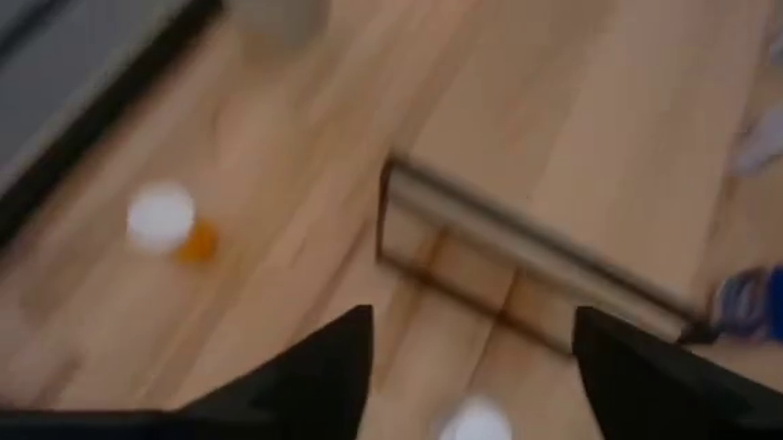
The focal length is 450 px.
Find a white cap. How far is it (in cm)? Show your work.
Position in the image: (160, 218)
Edge pixels: (127, 218), (193, 218)
Apparent size = 193 - 127 = 66 px
Physical size ≈ 4.4 cm
Depth = focal length × physical size / apparent size = 450 × 4.4 / 66 = 30.0 cm
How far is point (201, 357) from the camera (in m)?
0.356
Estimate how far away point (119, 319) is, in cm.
35.4
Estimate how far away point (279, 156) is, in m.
0.413
